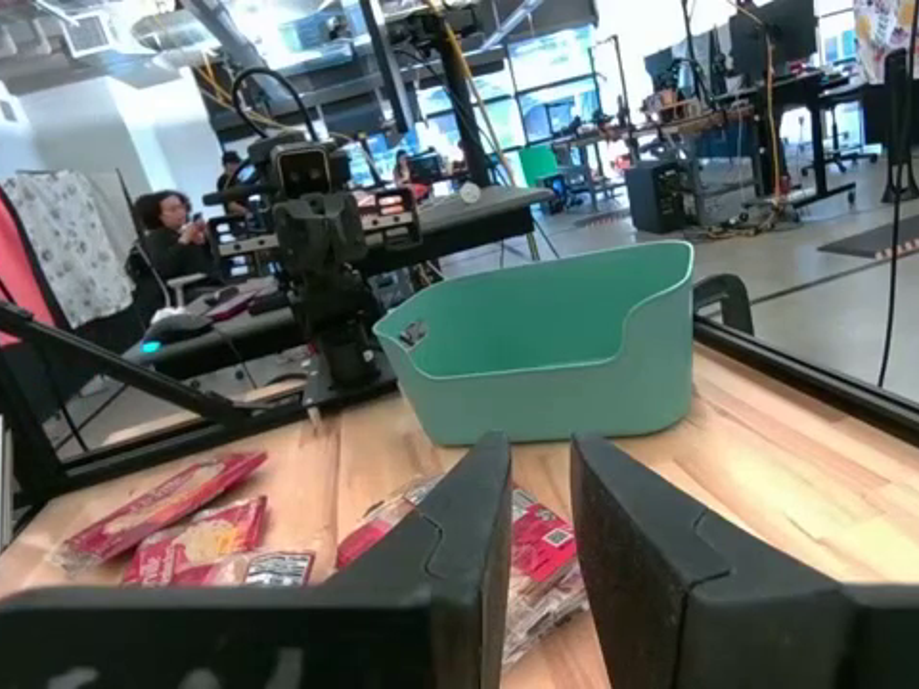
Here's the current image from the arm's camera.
**Question:** Width across the basket, please. Use mm.
**Answer:** 239 millimetres

**Question:** What's the distance to the red popcorn bag at (209,477) from the camera position (mm)?
**Answer:** 582 millimetres

**Question:** Estimate depth: the basket. Use mm.
**Answer:** 660 millimetres

